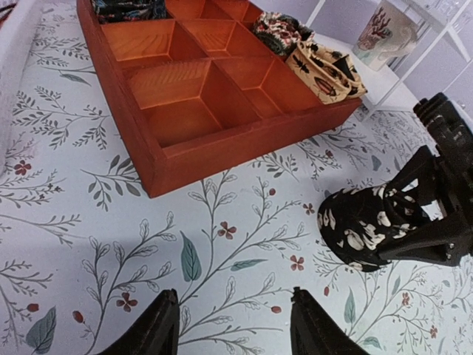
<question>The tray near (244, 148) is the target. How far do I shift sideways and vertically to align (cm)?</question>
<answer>Right: 0.7 cm; up: 2.1 cm</answer>
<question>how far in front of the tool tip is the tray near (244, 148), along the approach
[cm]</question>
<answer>12.2 cm</answer>
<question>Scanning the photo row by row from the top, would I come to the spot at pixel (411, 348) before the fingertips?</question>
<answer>No</answer>
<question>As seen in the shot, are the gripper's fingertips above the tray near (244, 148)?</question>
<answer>No</answer>
